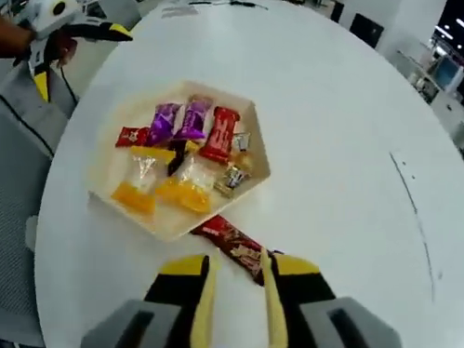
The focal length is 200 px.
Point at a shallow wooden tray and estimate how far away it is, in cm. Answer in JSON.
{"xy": [258, 158], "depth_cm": 21.0}
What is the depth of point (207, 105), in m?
0.249
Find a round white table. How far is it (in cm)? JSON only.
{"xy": [356, 128], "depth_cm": 30.6}
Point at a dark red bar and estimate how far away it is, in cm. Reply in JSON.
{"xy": [233, 242], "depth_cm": 16.9}
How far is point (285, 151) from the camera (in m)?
0.252
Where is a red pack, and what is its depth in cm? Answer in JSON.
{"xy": [220, 133], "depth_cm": 22.4}
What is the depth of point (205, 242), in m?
0.179
